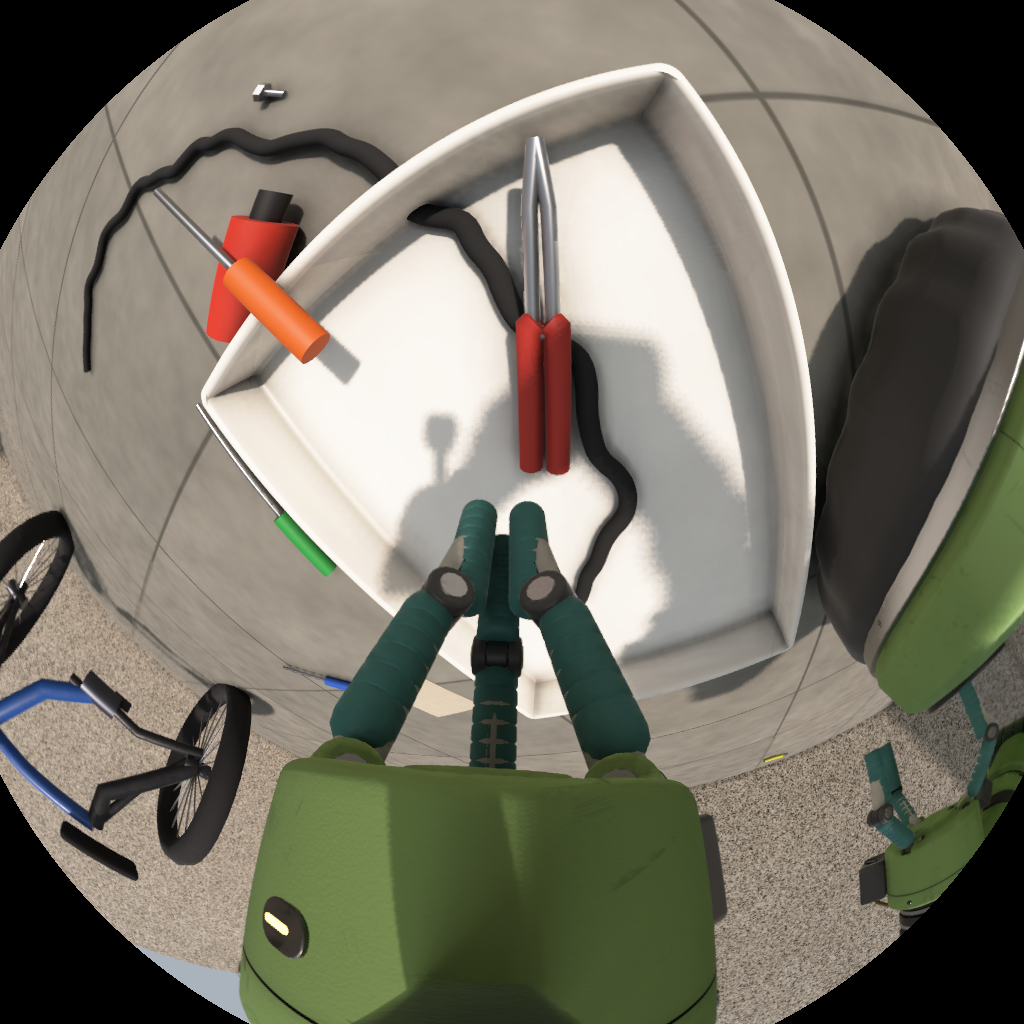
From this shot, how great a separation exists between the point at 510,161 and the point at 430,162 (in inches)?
2.67

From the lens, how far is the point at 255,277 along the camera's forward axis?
4.73 inches

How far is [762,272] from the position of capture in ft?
0.406

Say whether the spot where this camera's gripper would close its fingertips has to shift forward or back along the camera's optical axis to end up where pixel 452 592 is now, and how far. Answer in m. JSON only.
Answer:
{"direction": "back", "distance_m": 0.044}

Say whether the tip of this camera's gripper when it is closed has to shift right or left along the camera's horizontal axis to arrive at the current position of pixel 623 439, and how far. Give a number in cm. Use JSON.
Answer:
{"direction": "right", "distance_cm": 8.8}

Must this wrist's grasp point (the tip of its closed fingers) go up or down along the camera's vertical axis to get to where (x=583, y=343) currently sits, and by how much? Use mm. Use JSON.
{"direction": "up", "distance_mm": 123}

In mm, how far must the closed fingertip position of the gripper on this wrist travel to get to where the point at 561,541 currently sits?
191

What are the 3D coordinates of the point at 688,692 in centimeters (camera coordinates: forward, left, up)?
(52.7, -32.8, -33.6)

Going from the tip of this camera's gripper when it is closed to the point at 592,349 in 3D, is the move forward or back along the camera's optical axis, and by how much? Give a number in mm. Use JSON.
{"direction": "forward", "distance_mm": 82}

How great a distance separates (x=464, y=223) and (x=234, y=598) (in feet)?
2.228

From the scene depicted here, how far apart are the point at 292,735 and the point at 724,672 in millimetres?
2087

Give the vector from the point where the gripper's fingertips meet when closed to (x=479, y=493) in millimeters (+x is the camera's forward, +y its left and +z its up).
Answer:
(160, 24, 27)

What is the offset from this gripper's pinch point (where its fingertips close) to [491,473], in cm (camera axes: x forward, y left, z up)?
(14.8, 1.3, 4.2)

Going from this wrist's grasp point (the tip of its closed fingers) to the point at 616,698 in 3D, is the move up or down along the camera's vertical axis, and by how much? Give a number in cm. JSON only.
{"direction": "down", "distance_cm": 2.5}

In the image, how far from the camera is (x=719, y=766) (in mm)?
1074

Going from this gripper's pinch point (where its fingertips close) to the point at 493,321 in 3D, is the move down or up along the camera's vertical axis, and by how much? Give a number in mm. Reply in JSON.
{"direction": "up", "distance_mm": 137}

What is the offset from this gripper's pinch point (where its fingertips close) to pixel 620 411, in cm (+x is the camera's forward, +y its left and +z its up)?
(10.6, -8.2, 8.4)

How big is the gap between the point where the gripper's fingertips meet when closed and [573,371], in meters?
0.137

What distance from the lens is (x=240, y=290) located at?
119 millimetres

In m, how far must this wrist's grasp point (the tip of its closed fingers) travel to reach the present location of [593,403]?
0.136
